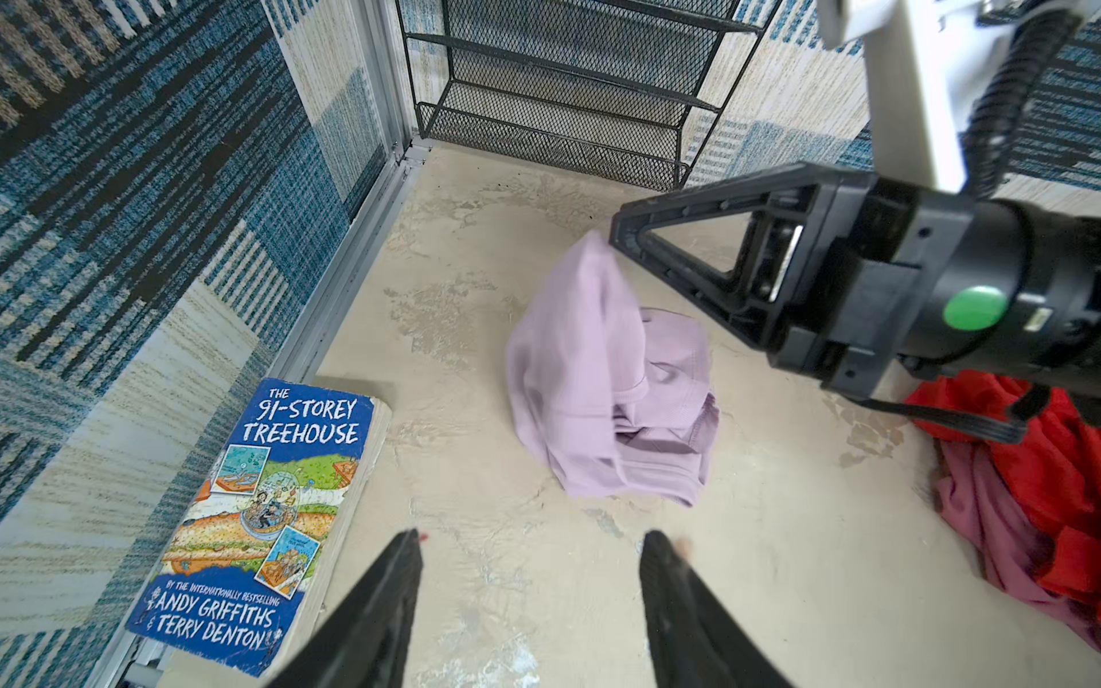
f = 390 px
Relative to the camera, where is the blue picture book? Axes are x right, y down, z forward; units are centimetres.
(-22.4, 18.4, 29.3)
